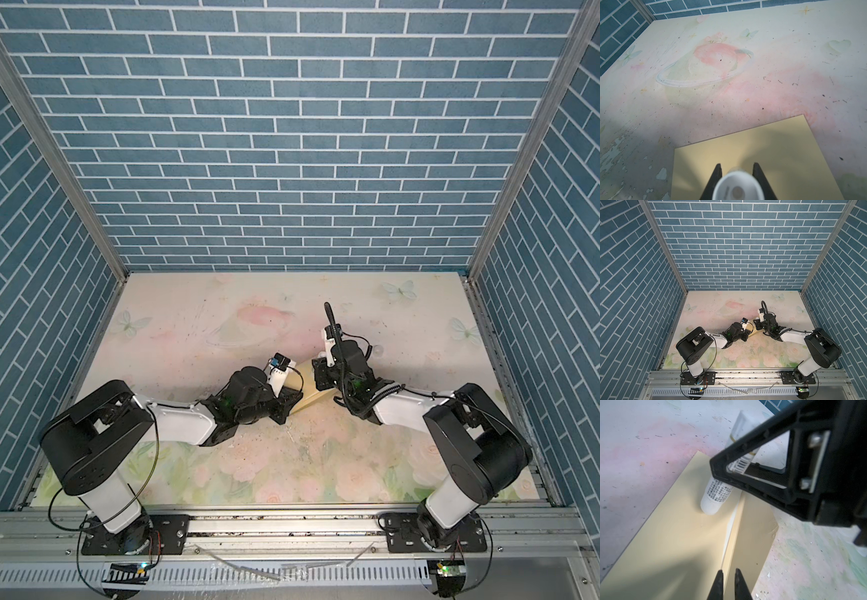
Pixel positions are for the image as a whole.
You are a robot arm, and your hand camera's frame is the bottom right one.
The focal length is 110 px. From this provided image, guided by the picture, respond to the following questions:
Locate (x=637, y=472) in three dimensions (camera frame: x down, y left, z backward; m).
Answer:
(-0.035, 0.133, -0.152)

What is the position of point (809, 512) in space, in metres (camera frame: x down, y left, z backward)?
(0.007, -0.046, -0.070)

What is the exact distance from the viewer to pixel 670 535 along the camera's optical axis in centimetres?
12.7

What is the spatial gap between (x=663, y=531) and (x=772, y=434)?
0.453 feet

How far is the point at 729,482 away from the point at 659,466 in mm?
138

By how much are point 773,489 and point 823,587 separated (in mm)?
194

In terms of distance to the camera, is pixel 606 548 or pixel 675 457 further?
pixel 675 457

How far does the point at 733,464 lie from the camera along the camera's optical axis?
90 millimetres

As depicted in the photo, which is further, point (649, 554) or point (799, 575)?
point (799, 575)

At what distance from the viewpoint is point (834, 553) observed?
217 mm

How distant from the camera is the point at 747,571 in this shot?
5.49 inches

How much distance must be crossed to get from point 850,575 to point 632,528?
1.155 ft

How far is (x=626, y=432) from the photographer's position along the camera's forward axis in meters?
0.180

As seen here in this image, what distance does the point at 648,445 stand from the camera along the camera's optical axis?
0.182 metres

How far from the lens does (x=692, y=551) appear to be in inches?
4.96

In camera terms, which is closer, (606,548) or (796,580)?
(606,548)

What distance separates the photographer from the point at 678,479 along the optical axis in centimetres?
16.9
